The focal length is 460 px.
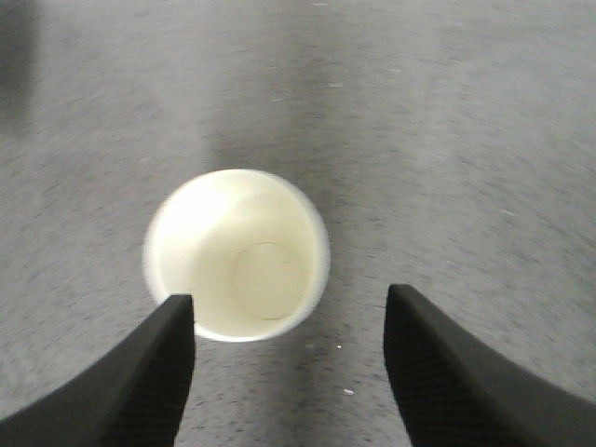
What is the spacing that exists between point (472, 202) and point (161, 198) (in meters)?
0.248

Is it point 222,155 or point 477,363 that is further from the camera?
point 222,155

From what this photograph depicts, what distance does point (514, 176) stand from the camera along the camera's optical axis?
36.0cm

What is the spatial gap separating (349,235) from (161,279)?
15.7cm

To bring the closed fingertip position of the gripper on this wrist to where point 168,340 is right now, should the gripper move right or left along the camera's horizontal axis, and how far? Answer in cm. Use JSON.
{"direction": "left", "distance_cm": 2.5}

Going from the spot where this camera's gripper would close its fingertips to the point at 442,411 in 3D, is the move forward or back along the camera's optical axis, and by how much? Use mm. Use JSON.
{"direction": "back", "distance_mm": 36}

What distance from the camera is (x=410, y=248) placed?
0.351 meters

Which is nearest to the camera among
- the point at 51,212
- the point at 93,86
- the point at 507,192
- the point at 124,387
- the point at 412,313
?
the point at 124,387

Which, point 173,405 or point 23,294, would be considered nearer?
point 173,405

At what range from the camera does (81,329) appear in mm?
356

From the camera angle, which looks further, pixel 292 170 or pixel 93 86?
pixel 93 86

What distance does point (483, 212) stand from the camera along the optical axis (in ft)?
1.161

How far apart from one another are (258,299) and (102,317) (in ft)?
0.399

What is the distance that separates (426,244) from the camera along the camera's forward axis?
0.350m

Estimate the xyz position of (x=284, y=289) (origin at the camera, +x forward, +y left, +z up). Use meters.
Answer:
(0.345, 0.002, -0.064)

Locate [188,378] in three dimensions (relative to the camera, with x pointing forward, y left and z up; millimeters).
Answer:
(111, 24, -42)

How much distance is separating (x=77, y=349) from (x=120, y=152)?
162 millimetres

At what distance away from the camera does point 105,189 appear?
0.388 m

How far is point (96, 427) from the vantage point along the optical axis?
2.48 inches

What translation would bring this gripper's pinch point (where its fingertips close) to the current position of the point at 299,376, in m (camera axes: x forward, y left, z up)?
(0.209, -0.009, -0.093)

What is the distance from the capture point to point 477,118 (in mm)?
378

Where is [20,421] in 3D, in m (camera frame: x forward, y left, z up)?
(0.065, 0.037, -0.031)

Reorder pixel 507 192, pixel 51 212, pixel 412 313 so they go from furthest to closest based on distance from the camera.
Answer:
pixel 51 212, pixel 507 192, pixel 412 313

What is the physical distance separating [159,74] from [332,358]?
0.285 metres

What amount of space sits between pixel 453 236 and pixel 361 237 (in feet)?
0.227

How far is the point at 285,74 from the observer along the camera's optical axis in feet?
1.331

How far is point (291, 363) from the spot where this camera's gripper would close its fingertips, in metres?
0.228
